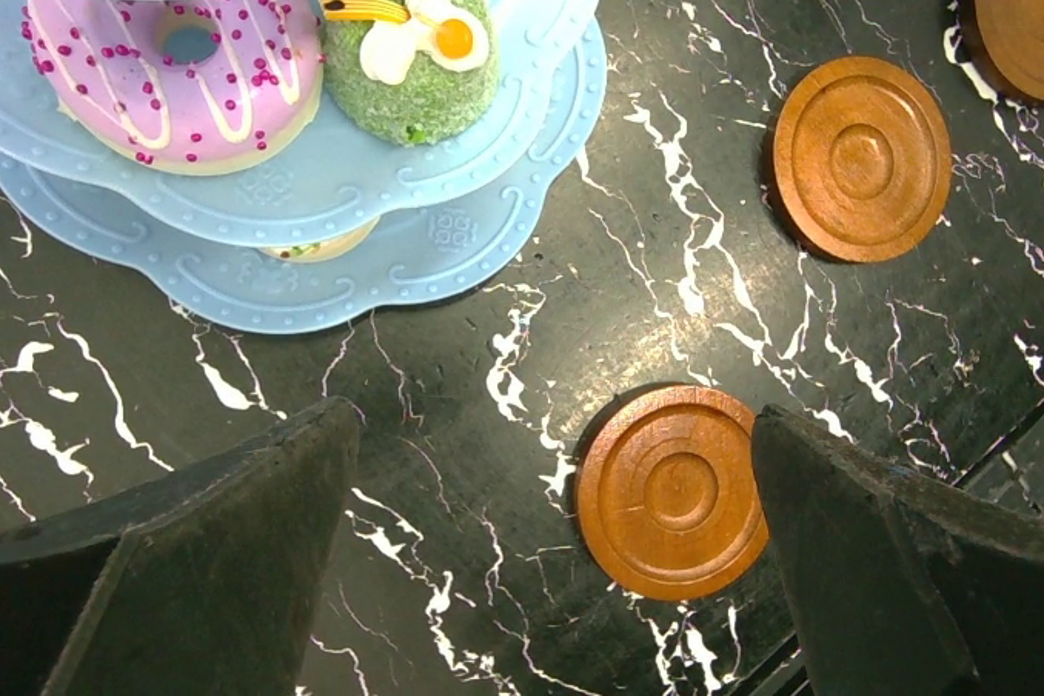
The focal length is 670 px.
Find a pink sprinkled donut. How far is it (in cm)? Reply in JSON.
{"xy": [200, 117], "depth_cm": 16.7}
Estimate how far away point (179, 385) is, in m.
0.291
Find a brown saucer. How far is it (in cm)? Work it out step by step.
Location: (672, 519)
Edge pixels: (656, 390), (681, 598)
Apparent size = √((681 − 656)² + (598 − 390)²) = 209 px
Actual size ≈ 10.7 cm
Distance from the camera = focal length × actual size ÷ apparent size = 670 × 10.7 ÷ 209 = 34.3 cm
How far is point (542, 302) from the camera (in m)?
0.327
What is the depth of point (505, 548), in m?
0.326
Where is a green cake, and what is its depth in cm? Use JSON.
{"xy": [418, 111], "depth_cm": 19.5}
